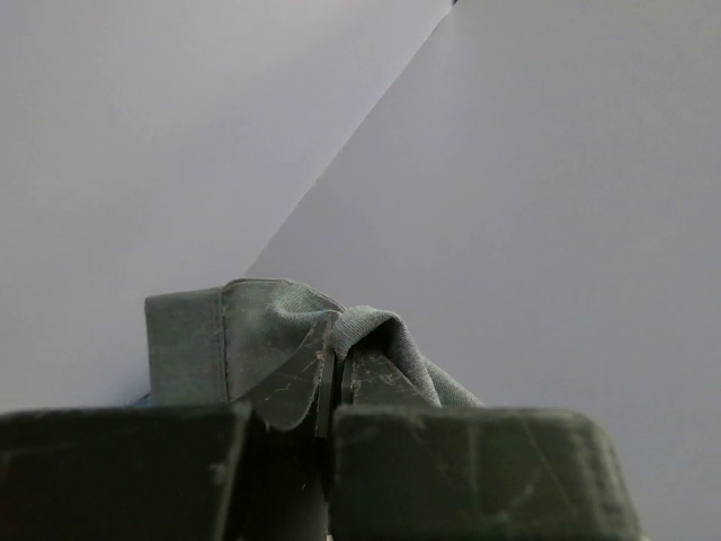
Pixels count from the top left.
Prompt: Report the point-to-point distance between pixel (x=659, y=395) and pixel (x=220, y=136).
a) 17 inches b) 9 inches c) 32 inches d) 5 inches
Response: c

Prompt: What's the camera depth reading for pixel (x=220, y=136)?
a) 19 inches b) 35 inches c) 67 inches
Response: a

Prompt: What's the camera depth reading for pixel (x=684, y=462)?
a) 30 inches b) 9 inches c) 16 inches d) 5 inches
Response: a

